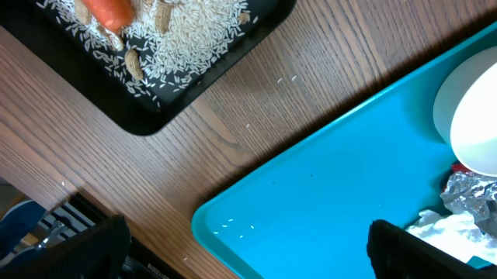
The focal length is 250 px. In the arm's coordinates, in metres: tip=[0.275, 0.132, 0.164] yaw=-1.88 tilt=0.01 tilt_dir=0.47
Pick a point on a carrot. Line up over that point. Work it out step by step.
Carrot: at (111, 12)
Where the gripper would land: (250, 98)
Error right in the picture: about -0.104 m
Error up in the picture: about 0.076 m
Picture right, in the arm's axes = (cos(yaw), sin(yaw)) = (cos(-1.88), sin(-1.88)) = (-0.304, -0.953)
Picture up, in the arm's axes = (-sin(yaw), cos(yaw)) = (0.953, -0.304)
Move = error right * picture right + error up * picture up = -0.104 * (-0.304, -0.953) + 0.076 * (0.953, -0.304) = (0.104, 0.076) m
Goal = tip + move = (0.275, 0.132) + (0.104, 0.076) = (0.379, 0.208) m
Length of the move = sqrt(0.104^2 + 0.076^2) = 0.129 m
Lined up before the move (within 0.02 m)? 0.129 >= 0.02, so no
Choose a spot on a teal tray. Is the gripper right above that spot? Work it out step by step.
Teal tray: at (361, 174)
Where the gripper would land: (250, 98)
Error right in the picture: about 0.127 m
Error up in the picture: about -0.085 m
Picture right, in the arm's axes = (cos(yaw), sin(yaw)) = (cos(-1.88), sin(-1.88)) = (-0.304, -0.953)
Picture up, in the arm's axes = (-sin(yaw), cos(yaw)) = (0.953, -0.304)
Move = error right * picture right + error up * picture up = 0.127 * (-0.304, -0.953) + (-0.085) * (0.953, -0.304) = (-0.120, -0.095) m
Goal = tip + move = (0.275, 0.132) + (-0.120, -0.095) = (0.155, 0.037) m
Length of the move = sqrt((-0.120)^2 + (-0.095)^2) = 0.153 m
Lined up (within 0.02 m)? 0.153 >= 0.02, so no
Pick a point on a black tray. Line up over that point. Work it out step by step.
Black tray: at (28, 20)
Where the gripper would land: (250, 98)
Error right in the picture: about -0.193 m
Error up in the picture: about 0.069 m
Picture right, in the arm's axes = (cos(yaw), sin(yaw)) = (cos(-1.88), sin(-1.88)) = (-0.304, -0.953)
Picture up, in the arm's axes = (-sin(yaw), cos(yaw)) = (0.953, -0.304)
Move = error right * picture right + error up * picture up = -0.193 * (-0.304, -0.953) + 0.069 * (0.953, -0.304) = (0.124, 0.163) m
Goal = tip + move = (0.275, 0.132) + (0.124, 0.163) = (0.399, 0.295) m
Length of the move = sqrt(0.124^2 + 0.163^2) = 0.205 m
Lined up before the move (within 0.02 m)? 0.205 >= 0.02, so no
